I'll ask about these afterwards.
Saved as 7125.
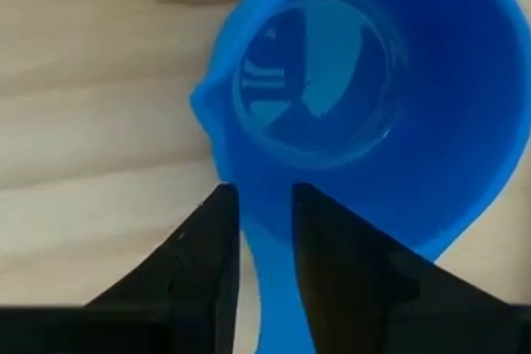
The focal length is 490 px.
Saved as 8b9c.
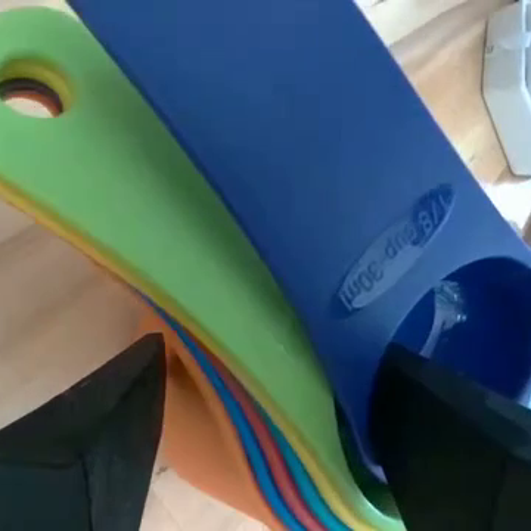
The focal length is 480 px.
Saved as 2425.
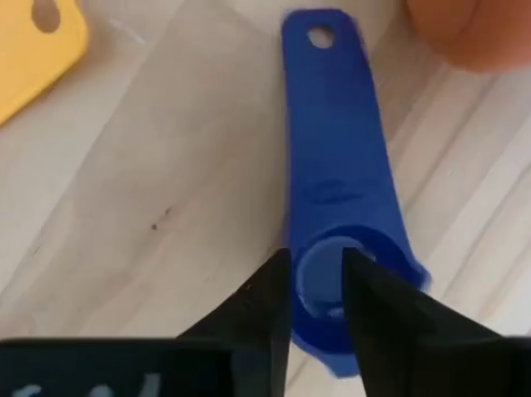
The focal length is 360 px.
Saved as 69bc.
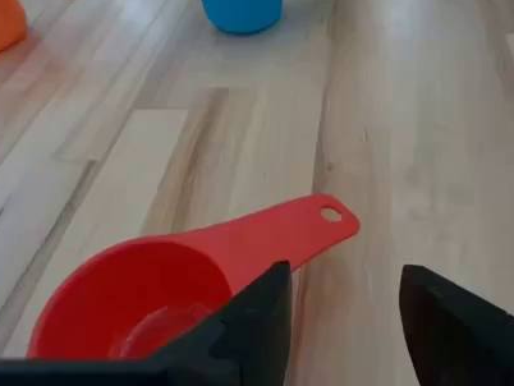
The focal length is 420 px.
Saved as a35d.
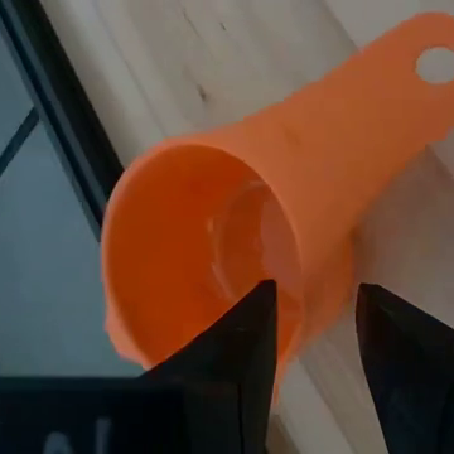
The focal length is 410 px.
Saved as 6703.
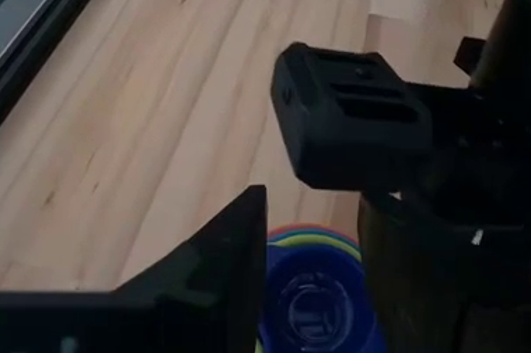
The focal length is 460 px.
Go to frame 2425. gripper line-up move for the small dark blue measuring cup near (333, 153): Right by 0.7 centimetres and up by 2.6 centimetres
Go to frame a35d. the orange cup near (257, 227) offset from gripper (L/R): Left by 2.2 centimetres
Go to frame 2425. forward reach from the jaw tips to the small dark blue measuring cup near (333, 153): 2.9 centimetres
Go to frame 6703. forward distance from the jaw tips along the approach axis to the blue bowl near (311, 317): 6.6 centimetres
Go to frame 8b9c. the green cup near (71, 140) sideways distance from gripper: Left by 3.0 centimetres
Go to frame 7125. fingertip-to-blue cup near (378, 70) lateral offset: Right by 4.3 centimetres
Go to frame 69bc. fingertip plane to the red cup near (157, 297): 7.0 centimetres
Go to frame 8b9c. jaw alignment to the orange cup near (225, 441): Left by 0.9 centimetres and down by 1.3 centimetres
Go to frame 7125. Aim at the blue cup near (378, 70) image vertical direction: Up
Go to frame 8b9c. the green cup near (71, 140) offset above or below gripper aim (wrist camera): Up by 4.9 centimetres
